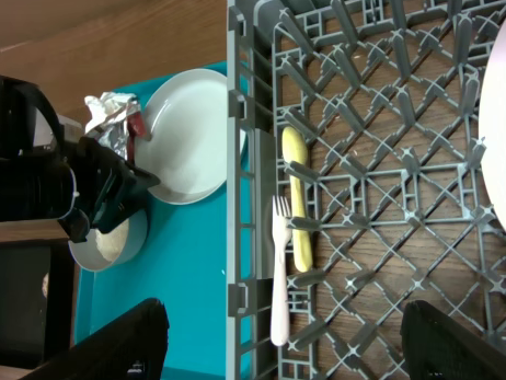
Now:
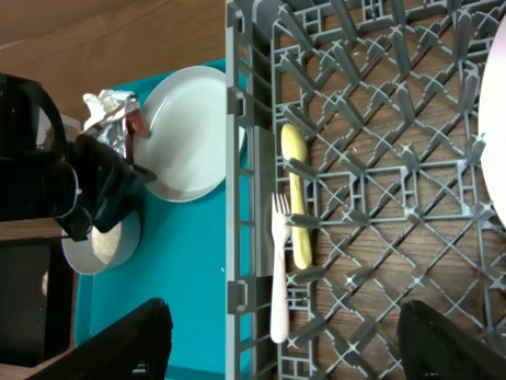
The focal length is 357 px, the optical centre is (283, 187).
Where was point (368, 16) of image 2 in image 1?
[369, 20]
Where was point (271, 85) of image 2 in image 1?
[272, 89]
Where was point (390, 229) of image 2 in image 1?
[390, 232]
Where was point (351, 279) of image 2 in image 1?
[351, 282]
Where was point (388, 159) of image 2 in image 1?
[388, 162]
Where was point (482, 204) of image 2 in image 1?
[482, 207]
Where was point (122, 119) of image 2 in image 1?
[123, 122]
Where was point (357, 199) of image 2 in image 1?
[358, 202]
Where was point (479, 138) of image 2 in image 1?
[479, 142]
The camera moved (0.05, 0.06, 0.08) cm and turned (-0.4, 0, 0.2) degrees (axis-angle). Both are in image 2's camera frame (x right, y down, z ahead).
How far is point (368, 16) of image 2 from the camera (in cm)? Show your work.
Match in image 1: (369, 20)
Lens distortion: small
Corrected for the turn = (369, 20) rotated by (0.4, 0, -0.2) degrees = (369, 17)
Parallax in x = 369 - 368 = 1 px, too small to triangulate
Depth ≈ 40.1 cm
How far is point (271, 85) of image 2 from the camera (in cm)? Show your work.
Match in image 1: (272, 89)
Lens distortion: small
Corrected for the turn = (272, 89) rotated by (0.4, 0, -0.2) degrees = (272, 86)
Parallax in x = 272 - 271 = 1 px, too small to triangulate
Depth ≈ 42.9 cm
